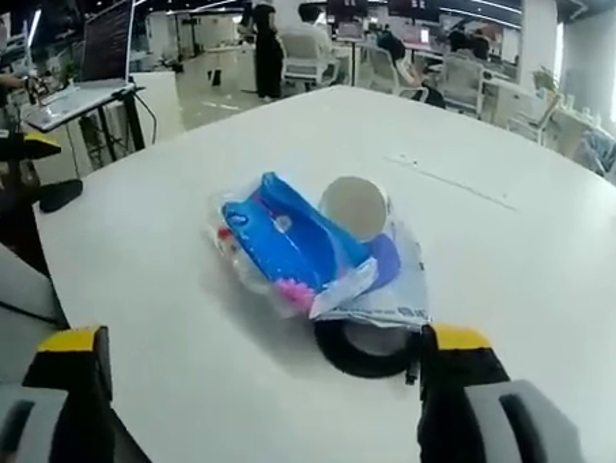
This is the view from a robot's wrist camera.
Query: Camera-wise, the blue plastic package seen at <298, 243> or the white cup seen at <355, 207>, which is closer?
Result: Of the two, the blue plastic package seen at <298, 243> and the white cup seen at <355, 207>, the one nearest the camera is the blue plastic package.
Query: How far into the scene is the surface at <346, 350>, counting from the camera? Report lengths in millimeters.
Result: The z-distance from the camera to the surface at <346, 350> is 231 millimeters.
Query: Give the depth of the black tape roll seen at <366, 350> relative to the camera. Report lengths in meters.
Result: From the viewpoint of this photo, the black tape roll seen at <366, 350> is 0.228 meters away.
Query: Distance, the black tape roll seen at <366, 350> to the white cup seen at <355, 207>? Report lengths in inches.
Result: The distance separating the black tape roll seen at <366, 350> and the white cup seen at <355, 207> is roughly 5.5 inches.
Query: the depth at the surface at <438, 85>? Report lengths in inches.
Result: The surface at <438, 85> sits 104.1 inches from the camera.
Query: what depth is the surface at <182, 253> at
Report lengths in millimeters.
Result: Looking through the camera, the surface at <182, 253> is about 319 millimeters away.
